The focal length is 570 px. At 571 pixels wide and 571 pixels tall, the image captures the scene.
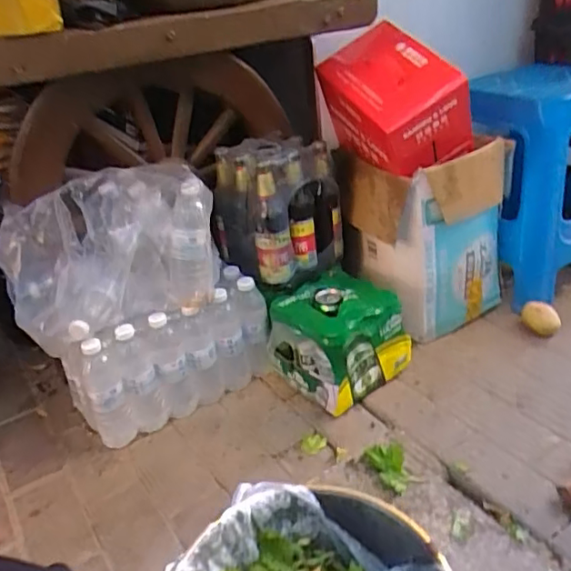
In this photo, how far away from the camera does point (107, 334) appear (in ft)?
3.205

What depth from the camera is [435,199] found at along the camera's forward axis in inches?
42.12

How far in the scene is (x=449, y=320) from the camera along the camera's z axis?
1.240 m

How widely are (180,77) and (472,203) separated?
2.045 feet

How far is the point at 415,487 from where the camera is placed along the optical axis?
2.925 feet

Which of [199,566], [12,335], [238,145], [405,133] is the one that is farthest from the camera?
[12,335]

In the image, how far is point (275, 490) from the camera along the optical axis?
0.580 m

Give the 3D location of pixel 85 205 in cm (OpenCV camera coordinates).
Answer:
(-34.4, -13.8, 98.7)

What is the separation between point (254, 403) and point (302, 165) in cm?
46.4

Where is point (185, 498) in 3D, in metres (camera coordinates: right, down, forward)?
(-0.166, 0.351, 0.947)

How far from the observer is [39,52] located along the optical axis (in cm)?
68.2

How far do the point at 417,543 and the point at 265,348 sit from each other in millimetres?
625

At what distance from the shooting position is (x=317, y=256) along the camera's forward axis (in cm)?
115.2

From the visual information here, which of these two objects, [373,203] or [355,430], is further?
[373,203]

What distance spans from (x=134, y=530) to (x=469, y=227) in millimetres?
815

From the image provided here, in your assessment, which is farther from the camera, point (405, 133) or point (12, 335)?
point (12, 335)

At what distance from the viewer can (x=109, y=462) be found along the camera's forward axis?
1027 mm

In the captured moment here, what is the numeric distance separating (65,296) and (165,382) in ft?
0.770

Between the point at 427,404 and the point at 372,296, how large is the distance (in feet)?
0.741

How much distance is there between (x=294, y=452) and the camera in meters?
1.005

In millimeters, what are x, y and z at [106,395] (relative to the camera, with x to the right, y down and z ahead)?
(-304, 188, 977)

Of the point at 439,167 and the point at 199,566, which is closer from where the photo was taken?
the point at 199,566

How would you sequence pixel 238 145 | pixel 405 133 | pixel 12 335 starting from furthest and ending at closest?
pixel 12 335, pixel 238 145, pixel 405 133
